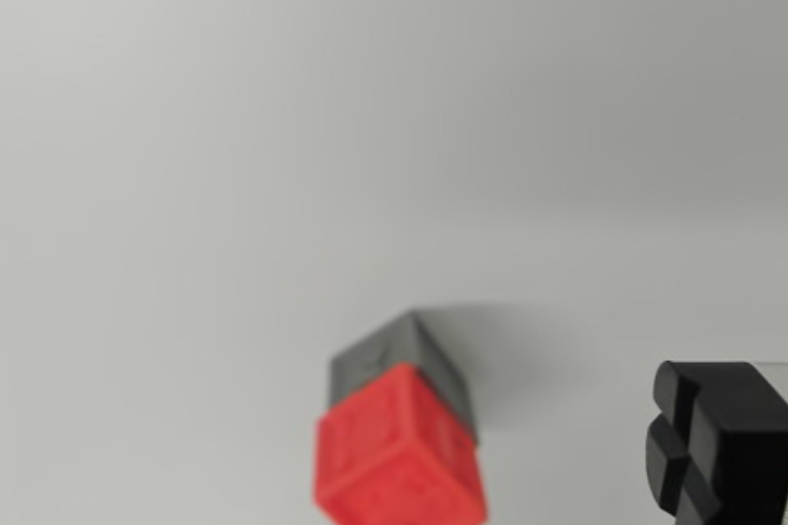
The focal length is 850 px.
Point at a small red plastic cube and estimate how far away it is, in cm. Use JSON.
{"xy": [399, 460], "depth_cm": 35.1}
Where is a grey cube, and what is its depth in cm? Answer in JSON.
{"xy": [376, 361], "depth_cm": 42.6}
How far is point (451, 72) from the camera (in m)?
0.41
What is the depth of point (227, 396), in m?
0.47
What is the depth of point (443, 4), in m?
0.40
